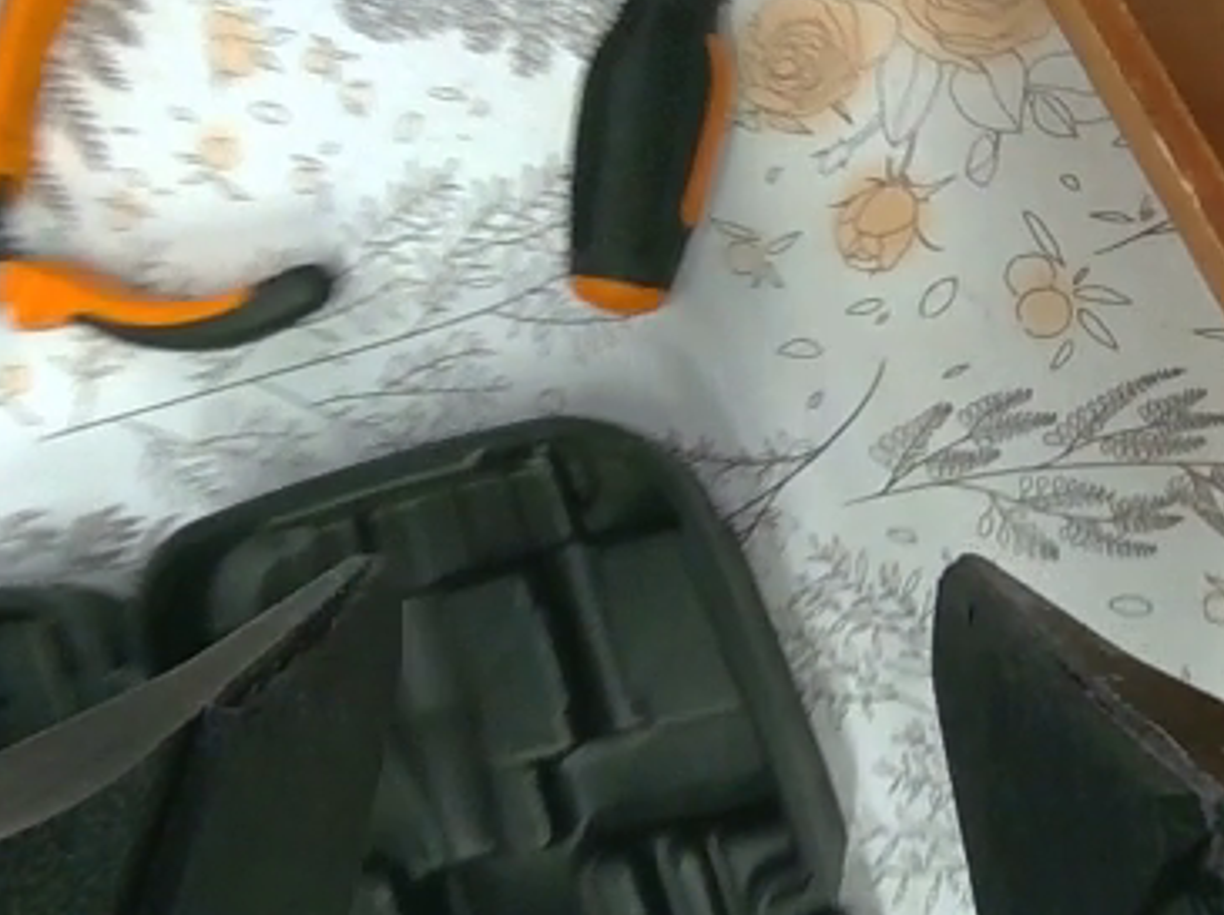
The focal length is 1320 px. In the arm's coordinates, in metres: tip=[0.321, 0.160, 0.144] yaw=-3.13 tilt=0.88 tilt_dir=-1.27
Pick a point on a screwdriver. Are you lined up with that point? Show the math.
Screwdriver: pixel (652, 115)
Where the gripper would land, going straight down: (883, 488)
Gap right in the picture: about -0.039 m
Gap up in the picture: about 0.075 m
Picture right, in the arm's axes = (cos(yaw), sin(yaw)) = (cos(-3.13), sin(-3.13)) = (-1.000, -0.012)
Picture up, in the arm's axes = (-sin(yaw), cos(yaw)) = (0.012, -1.000)
Move = gap right * picture right + gap up * picture up = -0.039 * (-1.000, -0.012) + 0.075 * (0.012, -1.000) = (0.040, -0.075) m
New position = tip + move = (0.321, 0.160) + (0.040, -0.075) = (0.361, 0.085) m
Length of the move = sqrt(0.040^2 + (-0.075)^2) = 0.085 m
Lined up (within 0.02 m)? 0.085 >= 0.02, so no
